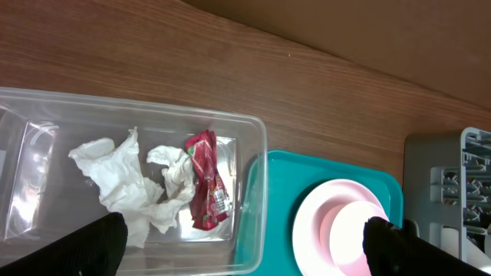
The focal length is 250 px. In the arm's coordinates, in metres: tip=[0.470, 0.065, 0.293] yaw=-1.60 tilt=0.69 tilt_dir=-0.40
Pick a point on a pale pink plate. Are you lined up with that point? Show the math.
Pale pink plate: pixel (338, 192)
Where the gripper would land, going straight down: (192, 194)
Error right in the image ≈ 0.249 m
Error up in the image ≈ 0.001 m
Image right, in the arm's axes = (cos(yaw), sin(yaw)) = (cos(-1.60), sin(-1.60)) = (-0.029, -1.000)
Image up, in the arm's axes = (-sin(yaw), cos(yaw)) = (1.000, -0.029)
Move = error right * image right + error up * image up = 0.249 * (-0.029, -1.000) + 0.001 * (1.000, -0.029) = (-0.006, -0.249) m
Target = tip + move = (0.470, 0.065) + (-0.006, -0.249) = (0.464, -0.184) m
Length of the move = sqrt((-0.006)^2 + (-0.249)^2) = 0.249 m
Lined up (within 0.02 m)? 0.249 >= 0.02, so no
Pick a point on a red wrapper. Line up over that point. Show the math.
Red wrapper: pixel (209, 205)
Where the gripper would land, going straight down: (192, 194)
Error right in the image ≈ 0.023 m
Error up in the image ≈ -0.015 m
Image right, in the arm's axes = (cos(yaw), sin(yaw)) = (cos(-1.60), sin(-1.60)) = (-0.029, -1.000)
Image up, in the arm's axes = (-sin(yaw), cos(yaw)) = (1.000, -0.029)
Move = error right * image right + error up * image up = 0.023 * (-0.029, -1.000) + (-0.015) * (1.000, -0.029) = (-0.016, -0.023) m
Target = tip + move = (0.470, 0.065) + (-0.016, -0.023) = (0.454, 0.042) m
Length of the move = sqrt((-0.016)^2 + (-0.023)^2) = 0.028 m
Lined up already (within 0.02 m)? 0.028 >= 0.02, so no
